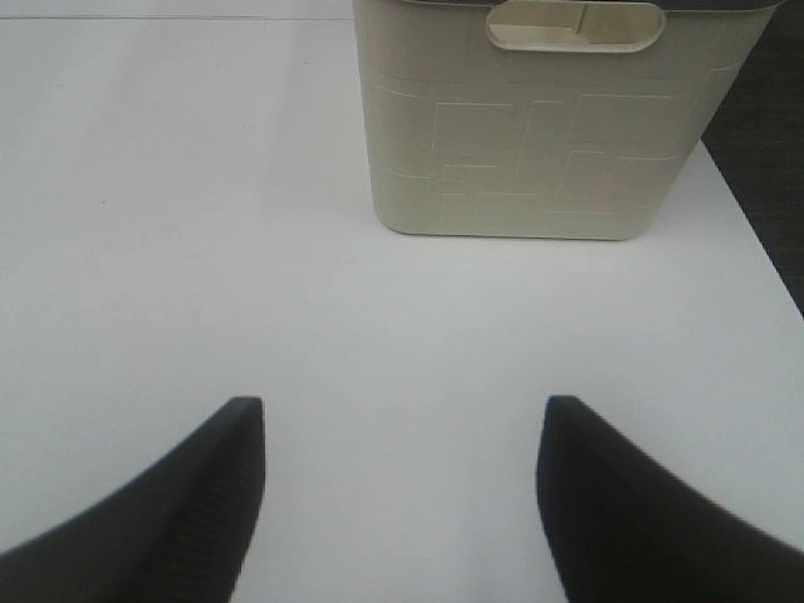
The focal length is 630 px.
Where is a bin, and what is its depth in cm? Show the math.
Pixel: (553, 140)
Endpoints: (364, 120), (710, 120)
Size in pixels = 710 - 364 = 346 px
Real size ~ 21.9 cm
Distance = focal length * real size / size in pixels = 630 * 21.9 / 346 = 39.9 cm
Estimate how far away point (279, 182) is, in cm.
52.5
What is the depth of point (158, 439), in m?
0.381
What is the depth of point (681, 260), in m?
0.485
